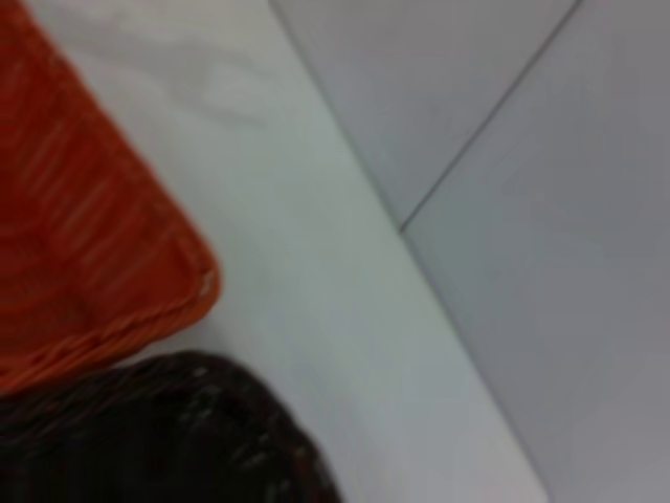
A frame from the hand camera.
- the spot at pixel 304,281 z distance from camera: 46.4 centimeters
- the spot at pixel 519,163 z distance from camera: 46.6 centimeters
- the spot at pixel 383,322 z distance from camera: 47.9 centimeters
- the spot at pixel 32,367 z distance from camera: 24.7 centimeters
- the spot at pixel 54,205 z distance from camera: 35.8 centimeters
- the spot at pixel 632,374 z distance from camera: 43.0 centimeters
